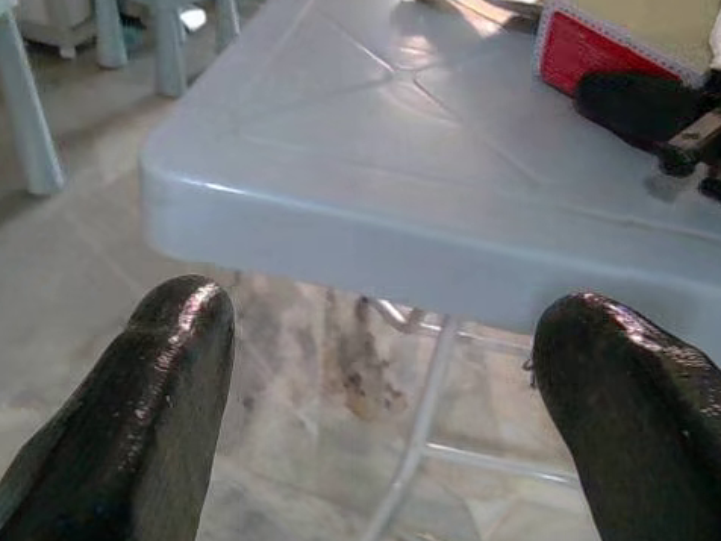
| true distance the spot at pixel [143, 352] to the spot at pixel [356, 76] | 26.4 centimeters |
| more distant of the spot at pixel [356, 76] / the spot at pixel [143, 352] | the spot at pixel [356, 76] |
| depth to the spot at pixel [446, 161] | 26.4 centimeters |
